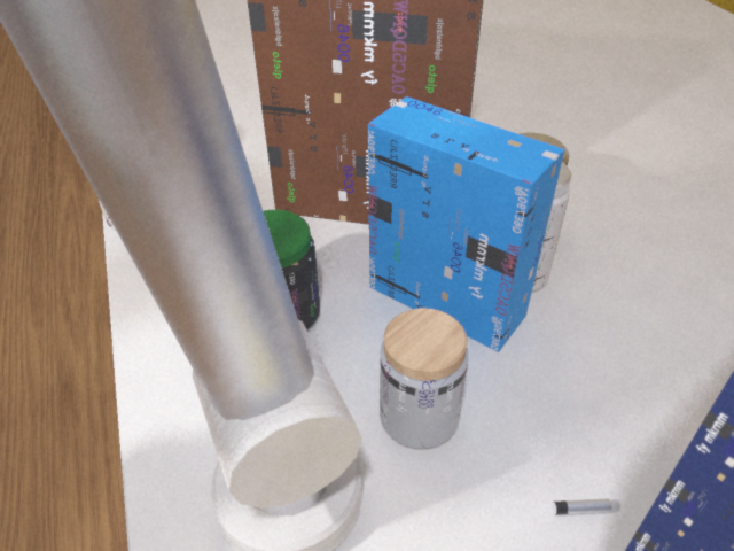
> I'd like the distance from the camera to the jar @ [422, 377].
0.486 m
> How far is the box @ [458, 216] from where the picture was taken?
0.561 m
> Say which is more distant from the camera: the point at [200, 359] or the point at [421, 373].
The point at [421, 373]
